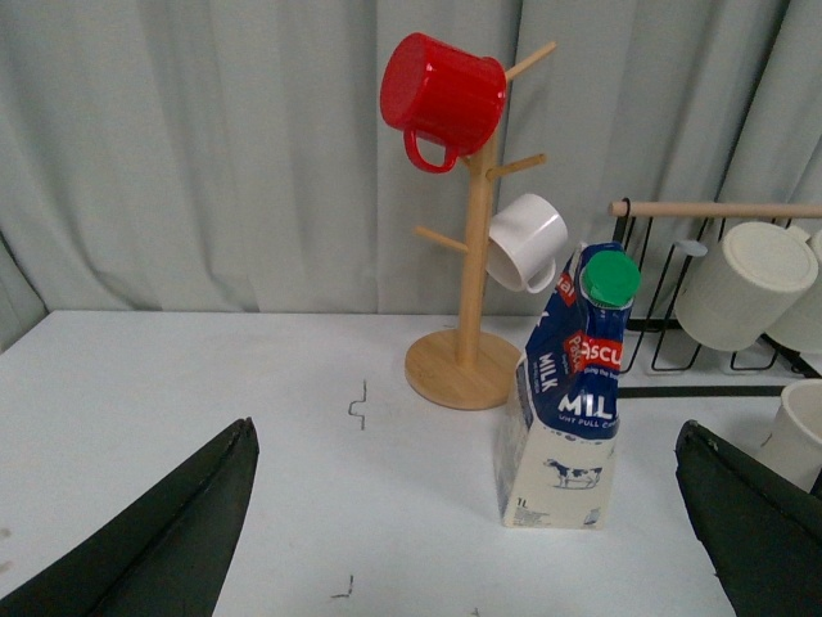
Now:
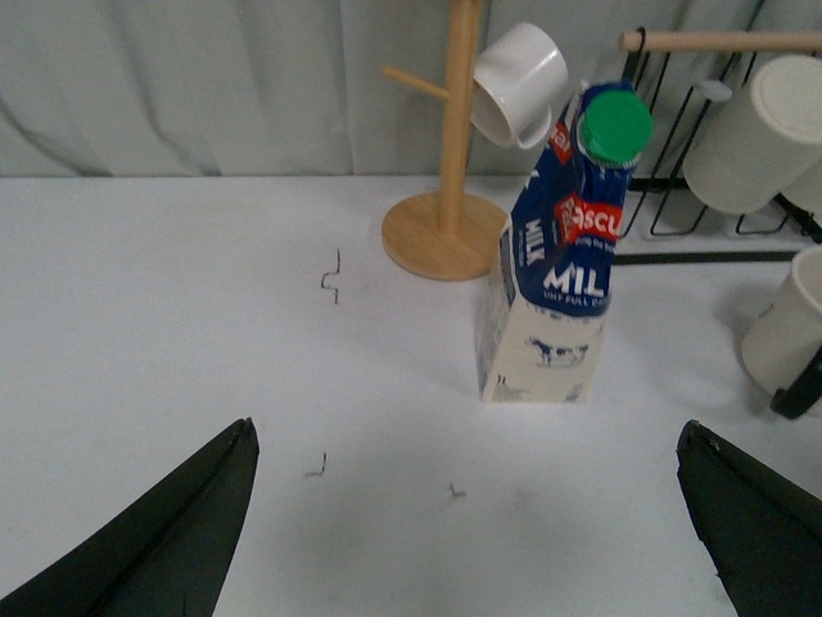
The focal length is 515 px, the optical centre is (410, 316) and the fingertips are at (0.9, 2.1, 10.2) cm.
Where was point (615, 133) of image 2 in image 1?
[611, 282]
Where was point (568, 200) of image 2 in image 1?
[575, 336]
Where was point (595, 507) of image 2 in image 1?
out of view
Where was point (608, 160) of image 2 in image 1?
[607, 303]
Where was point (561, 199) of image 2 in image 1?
[570, 336]
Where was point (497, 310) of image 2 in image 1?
[516, 435]
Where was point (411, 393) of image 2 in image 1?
[434, 517]
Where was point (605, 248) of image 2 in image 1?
[610, 376]
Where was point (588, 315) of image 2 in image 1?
[600, 438]
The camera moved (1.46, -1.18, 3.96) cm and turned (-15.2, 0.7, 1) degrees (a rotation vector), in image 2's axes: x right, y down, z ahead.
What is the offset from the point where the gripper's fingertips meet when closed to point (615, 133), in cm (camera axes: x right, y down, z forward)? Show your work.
Same point in image 1: (611, 282)
Lens distortion: small
Corrected for the turn = (611, 282) rotated by (15.2, -0.7, -1) degrees = (613, 136)
Parallax in y = 136 - 133 = 3 px, too small to triangulate
Estimated depth ≈ 21.9 cm
Right of the camera = (x - centre x) × depth / focal length = (615 - 410) × 21.9 / 515 = 8.7 cm
Down from the camera = (y - centre y) × depth / focal length = (133 - 316) × 21.9 / 515 = -7.8 cm
Offset = (right, down, depth) - fingertips = (8.7, -7.8, 21.9) - (0.9, 2.1, 10.2) = (7.8, -9.9, 11.7) cm
Is that point where the fingertips would close? no
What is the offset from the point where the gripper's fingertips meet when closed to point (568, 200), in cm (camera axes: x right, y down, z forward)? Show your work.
Same point in image 1: (575, 336)
Lens distortion: small
Corrected for the turn = (575, 336) rotated by (15.2, -0.7, -1) degrees = (571, 195)
Parallax in y = 195 - 200 = -5 px, too small to triangulate
Estimated depth ≈ 26.0 cm
Right of the camera = (x - centre x) × depth / focal length = (568 - 410) × 26.0 / 515 = 8.0 cm
Down from the camera = (y - centre y) × depth / focal length = (200 - 316) × 26.0 / 515 = -5.9 cm
Offset = (right, down, depth) - fingertips = (8.0, -5.9, 26.0) - (0.9, 2.1, 10.2) = (7.1, -8.0, 15.8) cm
Is that point where the fingertips would close? no
